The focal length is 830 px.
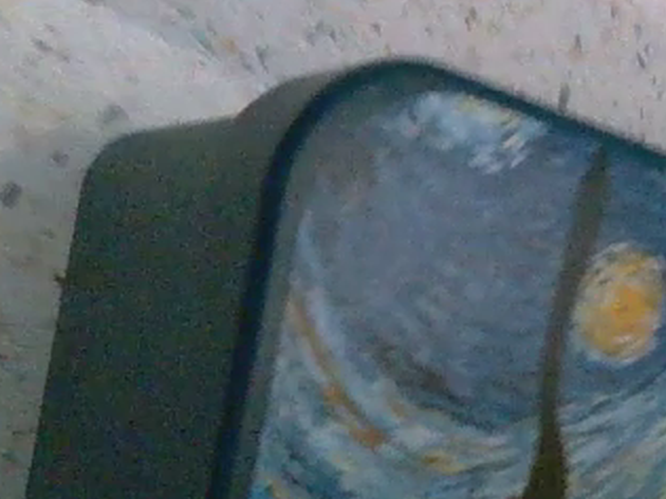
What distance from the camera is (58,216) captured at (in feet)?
0.43

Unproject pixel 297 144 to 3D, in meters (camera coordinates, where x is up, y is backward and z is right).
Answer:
(0.009, -0.072, -0.003)

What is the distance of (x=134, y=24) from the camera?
13.3cm

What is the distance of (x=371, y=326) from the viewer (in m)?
0.08

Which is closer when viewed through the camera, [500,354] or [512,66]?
[500,354]

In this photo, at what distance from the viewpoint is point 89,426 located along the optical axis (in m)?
0.10

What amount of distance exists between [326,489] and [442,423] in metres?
0.01

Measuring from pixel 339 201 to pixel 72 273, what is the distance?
66 millimetres

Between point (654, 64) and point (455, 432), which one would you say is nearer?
point (455, 432)

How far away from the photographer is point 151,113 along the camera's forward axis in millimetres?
135

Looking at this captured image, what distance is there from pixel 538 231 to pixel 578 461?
1.05 inches

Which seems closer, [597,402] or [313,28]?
[597,402]

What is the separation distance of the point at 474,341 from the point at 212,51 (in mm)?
79

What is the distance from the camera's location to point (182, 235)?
89 mm

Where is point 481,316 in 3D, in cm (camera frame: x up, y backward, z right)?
(-0.7, -8.1, 1.5)

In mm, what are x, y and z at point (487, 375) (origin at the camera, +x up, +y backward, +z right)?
(-13, -82, 16)

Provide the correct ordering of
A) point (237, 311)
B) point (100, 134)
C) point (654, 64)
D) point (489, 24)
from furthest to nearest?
point (654, 64) → point (489, 24) → point (100, 134) → point (237, 311)

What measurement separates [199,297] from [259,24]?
7.4 centimetres

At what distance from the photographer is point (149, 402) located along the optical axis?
3.50 inches

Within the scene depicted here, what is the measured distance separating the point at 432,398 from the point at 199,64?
0.263ft

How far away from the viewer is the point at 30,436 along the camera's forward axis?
13.0 centimetres

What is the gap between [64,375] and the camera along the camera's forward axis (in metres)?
0.12

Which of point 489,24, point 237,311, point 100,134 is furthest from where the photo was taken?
point 489,24
